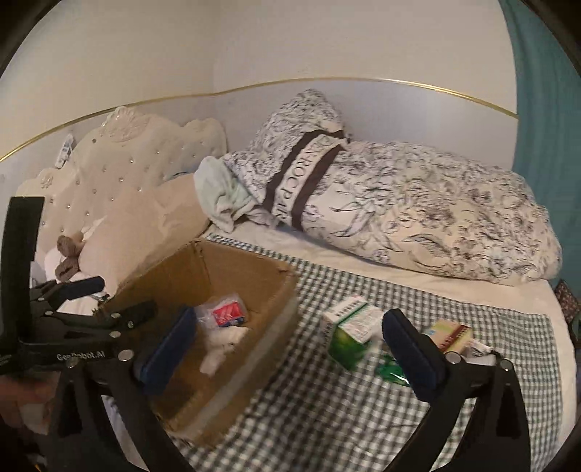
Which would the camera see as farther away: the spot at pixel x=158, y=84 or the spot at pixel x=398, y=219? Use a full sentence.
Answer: Between the spot at pixel x=158, y=84 and the spot at pixel x=398, y=219, the more distant from the lens is the spot at pixel x=158, y=84.
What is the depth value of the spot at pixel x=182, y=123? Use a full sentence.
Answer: Relative to the camera, the spot at pixel x=182, y=123 sits at a depth of 128.3 centimeters.
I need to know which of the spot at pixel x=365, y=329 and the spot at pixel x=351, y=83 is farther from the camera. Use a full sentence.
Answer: Of the two, the spot at pixel x=365, y=329 and the spot at pixel x=351, y=83, the farther is the spot at pixel x=351, y=83.
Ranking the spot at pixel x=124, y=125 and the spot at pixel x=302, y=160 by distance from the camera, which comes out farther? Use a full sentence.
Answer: Of the spot at pixel x=124, y=125 and the spot at pixel x=302, y=160, the more remote from the camera is the spot at pixel x=124, y=125.
